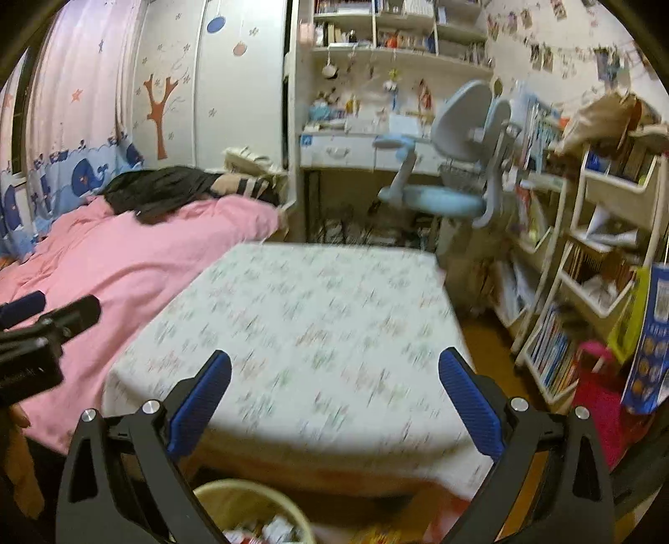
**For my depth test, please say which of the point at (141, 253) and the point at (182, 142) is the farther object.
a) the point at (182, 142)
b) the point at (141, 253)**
a)

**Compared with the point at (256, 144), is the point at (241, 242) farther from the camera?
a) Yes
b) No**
b)

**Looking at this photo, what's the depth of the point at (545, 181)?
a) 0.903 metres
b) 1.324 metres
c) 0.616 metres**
c)

